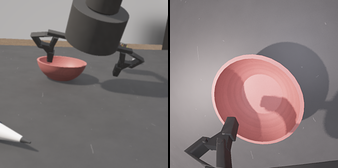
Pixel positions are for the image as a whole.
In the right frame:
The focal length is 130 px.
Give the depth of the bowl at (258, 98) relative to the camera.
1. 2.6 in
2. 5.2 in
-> 2
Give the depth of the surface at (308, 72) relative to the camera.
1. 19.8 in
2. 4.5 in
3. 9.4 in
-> 2
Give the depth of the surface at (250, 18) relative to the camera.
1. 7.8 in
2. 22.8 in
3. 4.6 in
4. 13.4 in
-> 3
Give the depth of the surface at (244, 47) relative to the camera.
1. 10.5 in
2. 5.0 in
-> 2
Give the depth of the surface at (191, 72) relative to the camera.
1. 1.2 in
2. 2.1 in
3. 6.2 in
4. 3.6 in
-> 3
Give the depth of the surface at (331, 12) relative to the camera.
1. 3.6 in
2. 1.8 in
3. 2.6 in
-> 1
